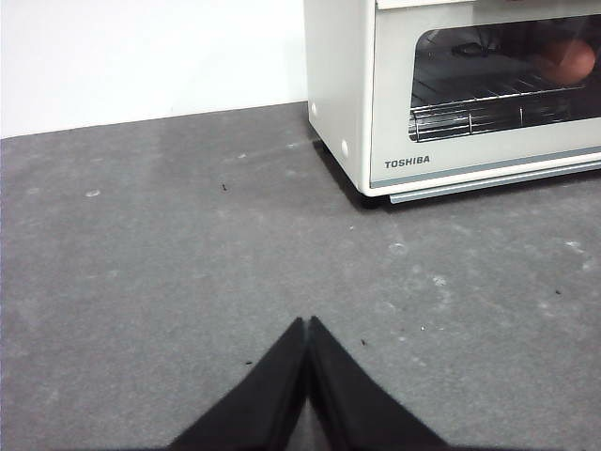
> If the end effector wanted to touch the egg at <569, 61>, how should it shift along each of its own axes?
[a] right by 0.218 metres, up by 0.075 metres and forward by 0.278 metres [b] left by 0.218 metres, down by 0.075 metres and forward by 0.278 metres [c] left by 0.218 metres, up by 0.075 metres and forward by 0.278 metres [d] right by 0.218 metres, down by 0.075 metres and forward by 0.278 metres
a
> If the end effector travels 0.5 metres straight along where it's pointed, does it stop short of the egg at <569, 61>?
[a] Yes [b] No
b
